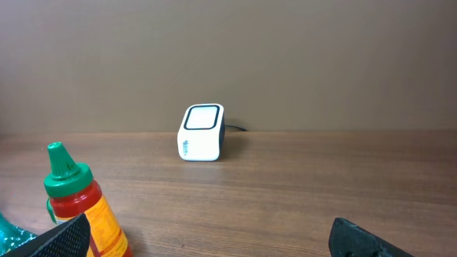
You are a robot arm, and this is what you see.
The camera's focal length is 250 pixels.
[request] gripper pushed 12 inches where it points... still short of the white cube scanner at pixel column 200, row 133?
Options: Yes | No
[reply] Yes
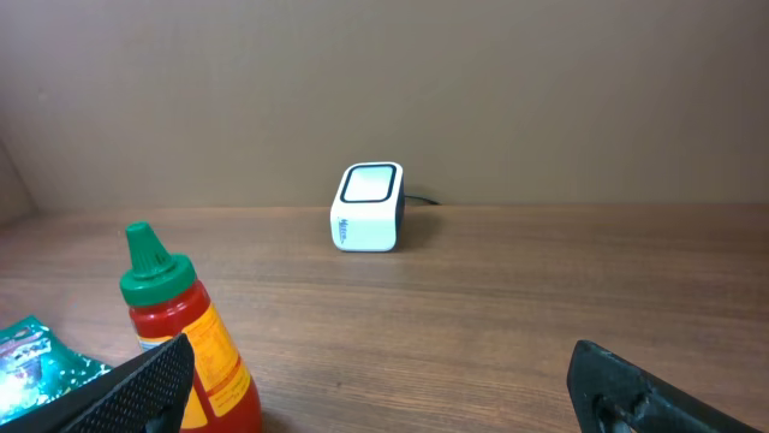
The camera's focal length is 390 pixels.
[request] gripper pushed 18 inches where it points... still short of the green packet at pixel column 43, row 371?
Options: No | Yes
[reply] No
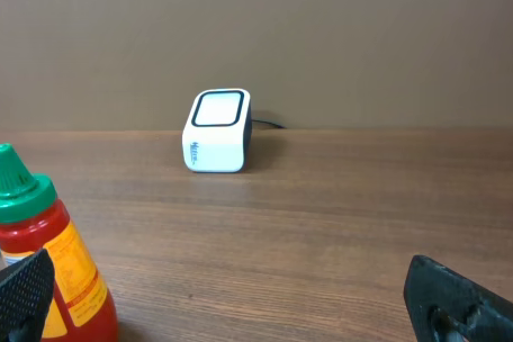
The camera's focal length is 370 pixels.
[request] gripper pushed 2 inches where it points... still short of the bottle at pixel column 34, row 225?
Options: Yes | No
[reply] Yes
